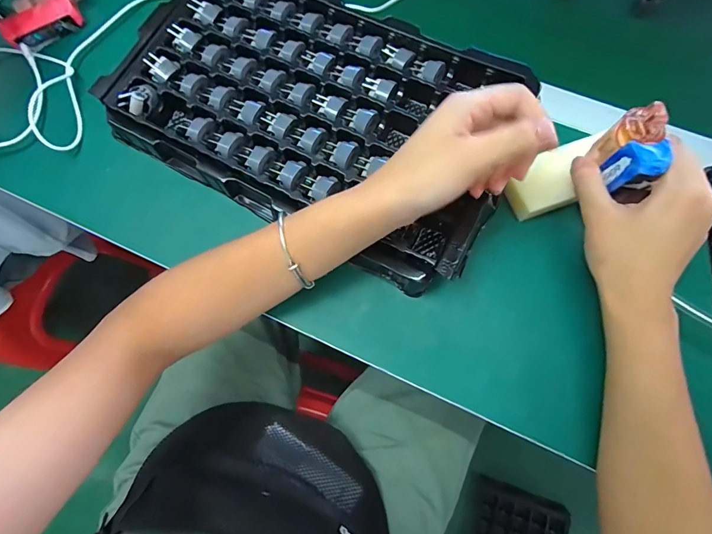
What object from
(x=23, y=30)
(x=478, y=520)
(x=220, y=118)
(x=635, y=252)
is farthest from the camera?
(x=478, y=520)

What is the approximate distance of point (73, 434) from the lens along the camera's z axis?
254 millimetres

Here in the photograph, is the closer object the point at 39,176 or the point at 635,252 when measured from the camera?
the point at 635,252

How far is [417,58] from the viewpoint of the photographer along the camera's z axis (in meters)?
0.36

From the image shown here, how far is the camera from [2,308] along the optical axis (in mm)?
567

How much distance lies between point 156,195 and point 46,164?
0.15 metres

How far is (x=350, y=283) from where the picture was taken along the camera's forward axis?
0.36m

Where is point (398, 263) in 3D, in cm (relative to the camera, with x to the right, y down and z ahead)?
(3.6, -0.4, 34.0)

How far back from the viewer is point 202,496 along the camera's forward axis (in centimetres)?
39.4

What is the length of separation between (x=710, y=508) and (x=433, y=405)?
0.26m

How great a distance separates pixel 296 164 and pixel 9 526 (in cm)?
29.5

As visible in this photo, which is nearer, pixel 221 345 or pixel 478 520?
pixel 221 345

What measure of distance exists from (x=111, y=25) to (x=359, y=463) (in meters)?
0.57

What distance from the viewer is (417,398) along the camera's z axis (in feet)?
1.66

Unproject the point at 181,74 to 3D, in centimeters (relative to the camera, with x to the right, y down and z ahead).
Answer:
(-16.6, -18.3, 35.9)

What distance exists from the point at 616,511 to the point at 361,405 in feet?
0.94

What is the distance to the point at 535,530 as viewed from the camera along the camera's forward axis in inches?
36.59

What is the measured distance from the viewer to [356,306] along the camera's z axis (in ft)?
1.18

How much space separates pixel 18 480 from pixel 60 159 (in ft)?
1.15

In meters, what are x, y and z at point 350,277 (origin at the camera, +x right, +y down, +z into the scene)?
(-0.005, 0.008, 0.365)

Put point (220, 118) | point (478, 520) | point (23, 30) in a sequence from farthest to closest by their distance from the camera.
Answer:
point (478, 520), point (23, 30), point (220, 118)

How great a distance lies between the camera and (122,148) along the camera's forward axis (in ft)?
1.58

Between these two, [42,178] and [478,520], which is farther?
[478,520]
